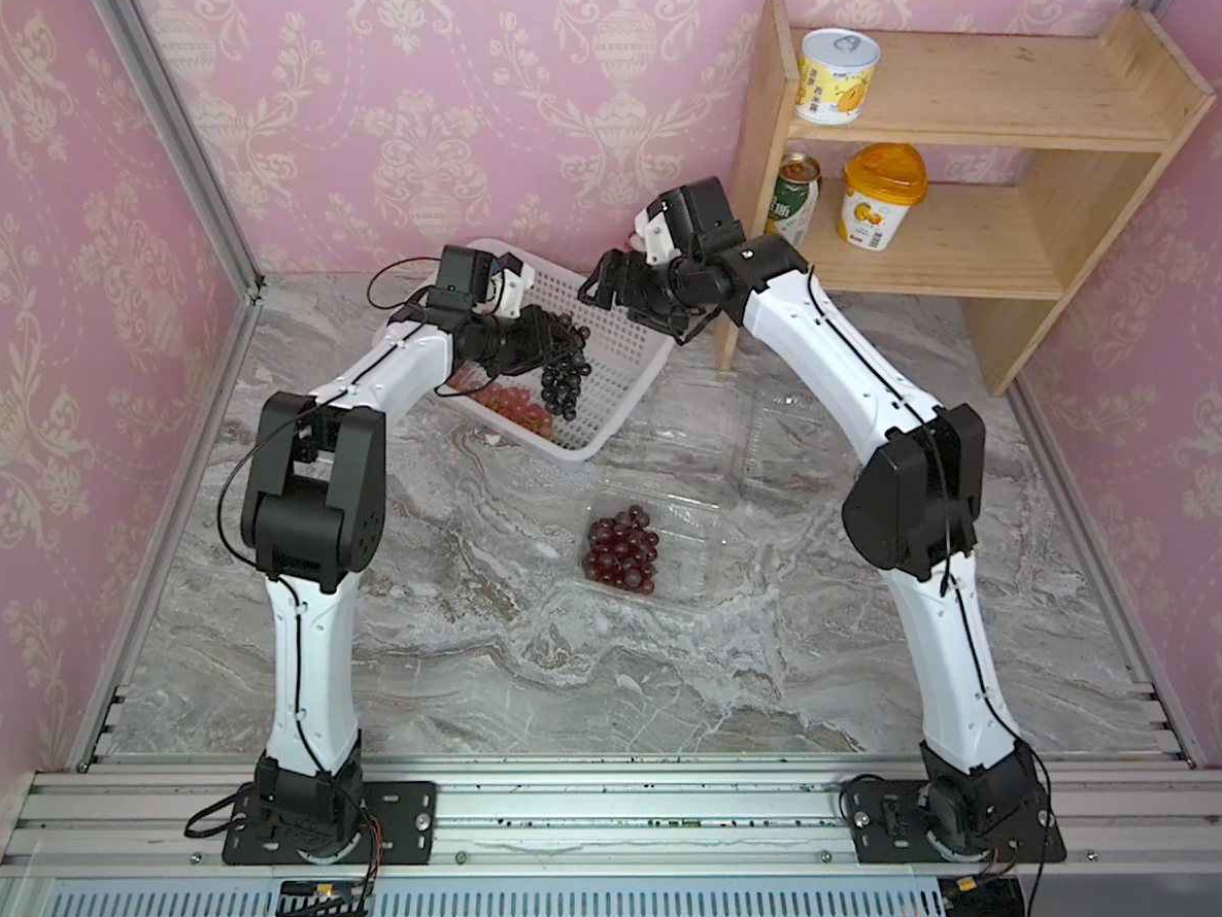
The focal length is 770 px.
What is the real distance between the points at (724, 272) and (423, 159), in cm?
56.6
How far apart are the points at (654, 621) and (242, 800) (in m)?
0.462
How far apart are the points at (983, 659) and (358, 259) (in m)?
1.002
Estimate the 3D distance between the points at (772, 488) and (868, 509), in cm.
36.3
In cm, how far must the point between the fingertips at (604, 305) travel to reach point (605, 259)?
9.7
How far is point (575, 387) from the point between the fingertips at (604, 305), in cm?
11.9
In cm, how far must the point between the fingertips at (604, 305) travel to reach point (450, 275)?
20.3
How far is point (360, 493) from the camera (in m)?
0.564
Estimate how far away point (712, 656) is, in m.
0.859
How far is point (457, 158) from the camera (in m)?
1.090
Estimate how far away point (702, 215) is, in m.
0.743
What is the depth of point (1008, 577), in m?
0.920
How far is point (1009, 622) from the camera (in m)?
0.884
